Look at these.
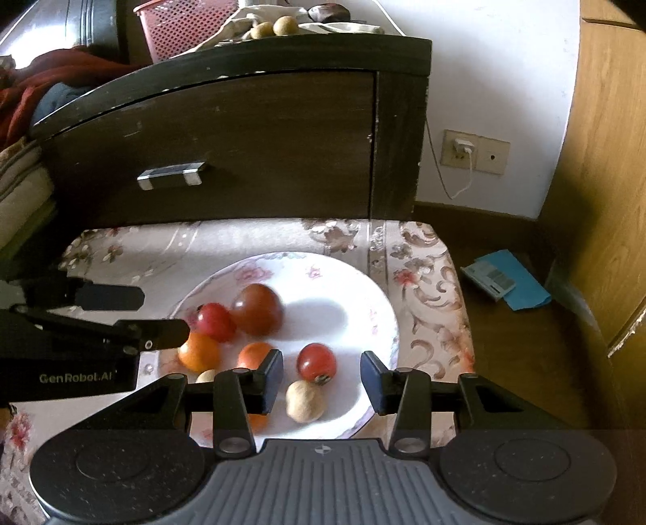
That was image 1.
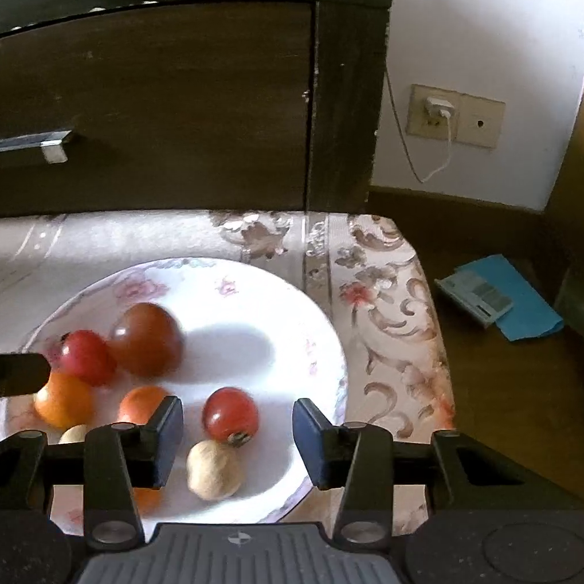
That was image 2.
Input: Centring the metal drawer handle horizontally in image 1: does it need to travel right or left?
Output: right
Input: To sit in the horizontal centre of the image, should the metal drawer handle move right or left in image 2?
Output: right
